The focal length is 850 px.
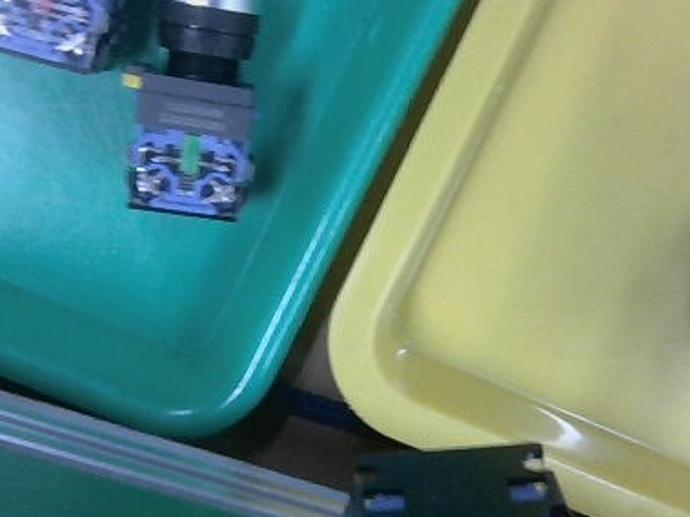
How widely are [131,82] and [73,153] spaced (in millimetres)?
40

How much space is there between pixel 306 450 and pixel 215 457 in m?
0.058

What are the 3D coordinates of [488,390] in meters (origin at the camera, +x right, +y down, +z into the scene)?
(0.051, 0.047, 0.297)

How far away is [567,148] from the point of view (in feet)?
0.935

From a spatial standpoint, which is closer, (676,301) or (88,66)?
(88,66)

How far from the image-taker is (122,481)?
226 mm

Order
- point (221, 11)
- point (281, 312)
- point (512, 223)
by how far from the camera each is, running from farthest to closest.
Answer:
1. point (512, 223)
2. point (281, 312)
3. point (221, 11)

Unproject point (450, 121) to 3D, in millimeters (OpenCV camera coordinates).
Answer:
(32, -41, 253)

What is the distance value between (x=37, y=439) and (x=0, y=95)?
0.111 metres

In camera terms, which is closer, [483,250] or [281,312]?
[281,312]

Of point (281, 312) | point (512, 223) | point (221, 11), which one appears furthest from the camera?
point (512, 223)

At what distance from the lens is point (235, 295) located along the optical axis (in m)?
0.282

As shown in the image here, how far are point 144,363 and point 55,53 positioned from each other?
101 millimetres

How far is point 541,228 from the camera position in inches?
11.40

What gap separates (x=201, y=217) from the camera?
0.253 meters

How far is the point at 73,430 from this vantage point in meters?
0.236

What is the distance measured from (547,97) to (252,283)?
116 mm

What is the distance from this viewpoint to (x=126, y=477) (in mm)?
226

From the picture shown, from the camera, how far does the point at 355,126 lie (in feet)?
0.856

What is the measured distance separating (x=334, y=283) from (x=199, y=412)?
0.059 m

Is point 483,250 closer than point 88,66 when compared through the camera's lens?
No

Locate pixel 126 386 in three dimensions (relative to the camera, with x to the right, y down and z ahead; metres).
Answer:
(-0.069, 0.041, 0.271)

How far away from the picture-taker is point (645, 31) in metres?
0.279
